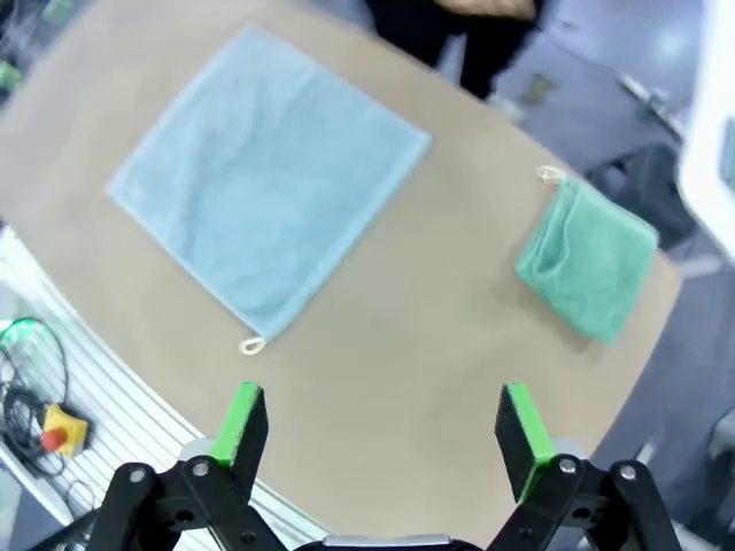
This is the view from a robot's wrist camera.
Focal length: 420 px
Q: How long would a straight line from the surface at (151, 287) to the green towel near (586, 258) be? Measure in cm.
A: 58.4cm.
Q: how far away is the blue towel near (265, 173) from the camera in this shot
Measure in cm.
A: 53.0cm.
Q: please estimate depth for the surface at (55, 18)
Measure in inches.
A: 53.5in.
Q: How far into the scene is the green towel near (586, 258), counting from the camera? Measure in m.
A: 0.500m.
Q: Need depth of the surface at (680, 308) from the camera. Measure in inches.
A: 56.7in.
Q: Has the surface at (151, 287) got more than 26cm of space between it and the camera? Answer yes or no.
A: Yes.
